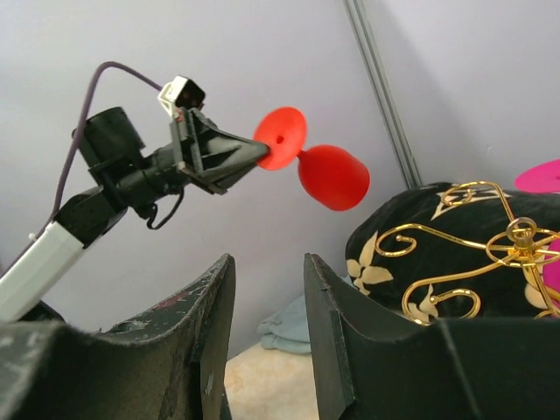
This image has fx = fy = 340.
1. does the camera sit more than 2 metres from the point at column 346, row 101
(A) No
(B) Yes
A
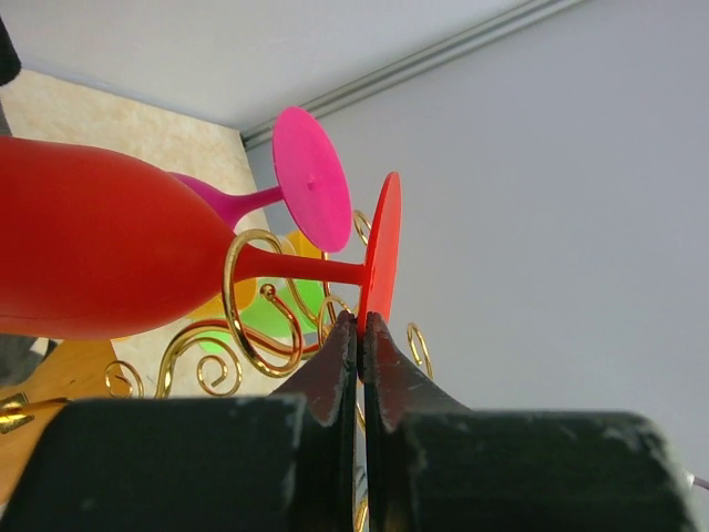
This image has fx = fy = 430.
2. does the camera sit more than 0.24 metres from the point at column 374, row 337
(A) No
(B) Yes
A
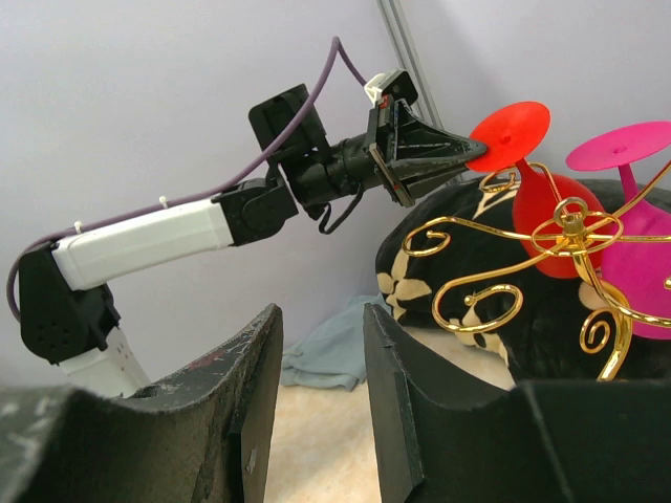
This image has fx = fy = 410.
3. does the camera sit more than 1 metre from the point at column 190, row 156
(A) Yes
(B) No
B
